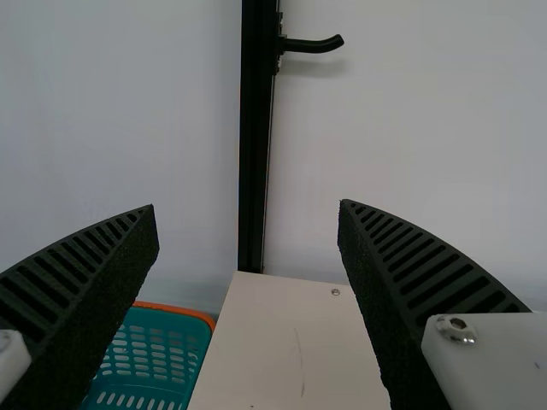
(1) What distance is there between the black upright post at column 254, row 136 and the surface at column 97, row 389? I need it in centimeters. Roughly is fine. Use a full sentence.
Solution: The black upright post at column 254, row 136 and the surface at column 97, row 389 are 54 cm apart.
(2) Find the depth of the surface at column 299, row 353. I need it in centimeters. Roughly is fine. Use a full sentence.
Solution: The estimated depth of the surface at column 299, row 353 from the camera is 44 cm.
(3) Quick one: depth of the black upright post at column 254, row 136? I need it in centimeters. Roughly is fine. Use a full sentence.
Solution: The camera sees the black upright post at column 254, row 136 at a depth of 46 cm.
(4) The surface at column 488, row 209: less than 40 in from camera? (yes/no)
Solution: Yes.
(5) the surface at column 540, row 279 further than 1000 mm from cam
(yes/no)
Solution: No.
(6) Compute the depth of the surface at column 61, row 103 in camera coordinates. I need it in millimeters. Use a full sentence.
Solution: The surface at column 61, row 103 is at a depth of 496 mm.
